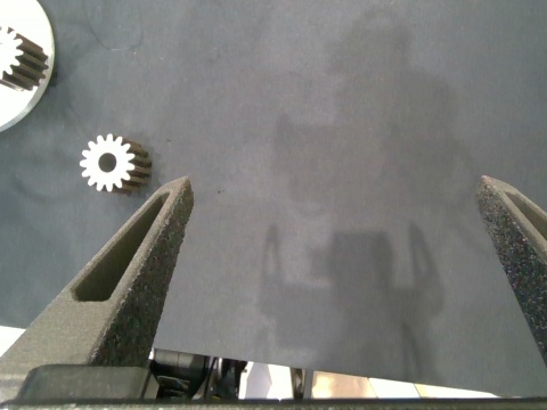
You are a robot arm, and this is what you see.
depth of the spot at pixel <219, 43>	29.3 cm
true distance the spot at pixel <376, 44> to the spot at pixel <540, 343>	24.1 cm
farther of the spot at pixel <378, 363> and the spot at pixel <540, 343>	the spot at pixel <378, 363>
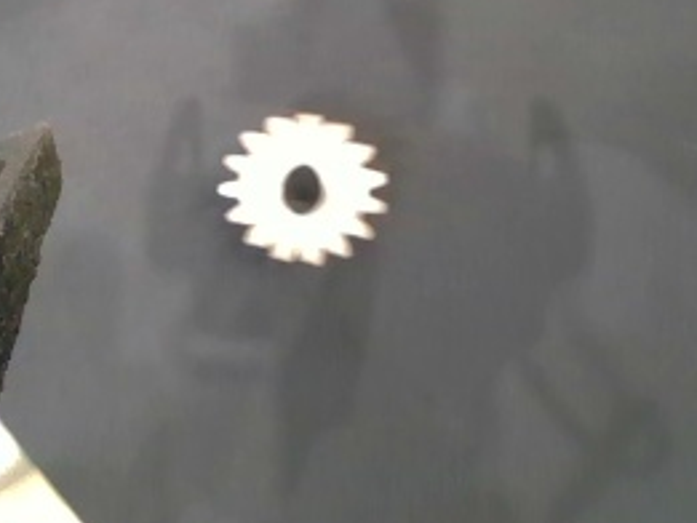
depth of the spot at pixel <495, 348>	27.3 cm
true distance the spot at pixel <86, 185> to the spot at pixel <671, 204>	17.6 cm
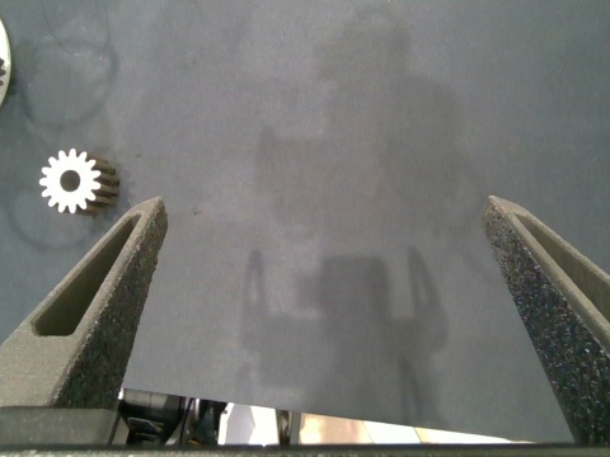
depth of the spot at pixel <93, 93>	28.8 cm
true distance the spot at pixel <535, 46> to the spot at pixel <197, 238>	25.4 cm
